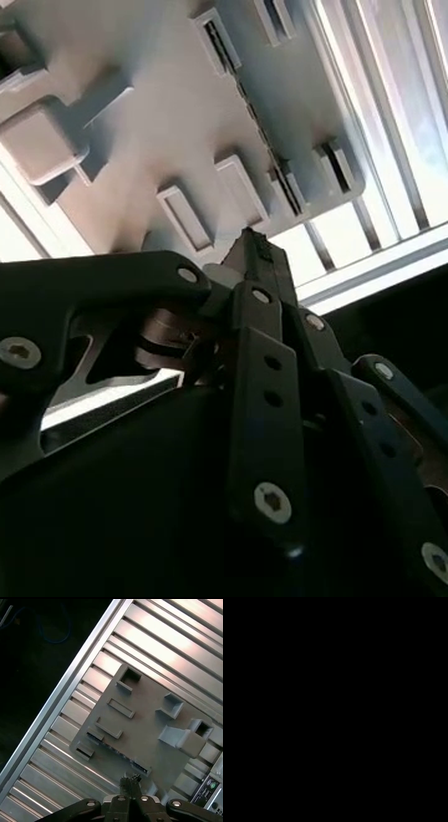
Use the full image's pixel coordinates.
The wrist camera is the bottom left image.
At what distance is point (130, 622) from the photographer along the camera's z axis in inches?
15.20

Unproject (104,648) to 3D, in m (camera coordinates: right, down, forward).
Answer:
(-0.015, -0.129, 0.385)

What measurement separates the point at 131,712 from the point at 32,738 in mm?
211

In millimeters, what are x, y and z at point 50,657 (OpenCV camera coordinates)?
(-396, -343, 1209)

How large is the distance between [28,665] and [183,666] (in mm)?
1112

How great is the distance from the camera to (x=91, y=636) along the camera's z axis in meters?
0.384

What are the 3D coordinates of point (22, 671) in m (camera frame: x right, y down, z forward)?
(-0.584, -0.257, 1.218)

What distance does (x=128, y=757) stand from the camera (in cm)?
36.5

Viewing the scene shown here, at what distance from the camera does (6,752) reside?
1.201 meters

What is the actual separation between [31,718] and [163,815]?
4.045ft

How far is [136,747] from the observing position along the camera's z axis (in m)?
0.365

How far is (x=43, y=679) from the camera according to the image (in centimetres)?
120.4

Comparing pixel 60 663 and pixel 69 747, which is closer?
pixel 69 747

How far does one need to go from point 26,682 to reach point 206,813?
1.287 metres

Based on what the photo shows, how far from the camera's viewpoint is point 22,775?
38.3 centimetres

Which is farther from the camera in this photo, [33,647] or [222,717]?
[33,647]

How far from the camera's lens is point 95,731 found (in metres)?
0.362

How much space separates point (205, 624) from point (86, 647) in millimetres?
249

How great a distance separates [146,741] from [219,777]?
0.153 meters

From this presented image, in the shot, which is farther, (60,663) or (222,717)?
(60,663)

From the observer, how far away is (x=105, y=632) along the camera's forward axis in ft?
1.257
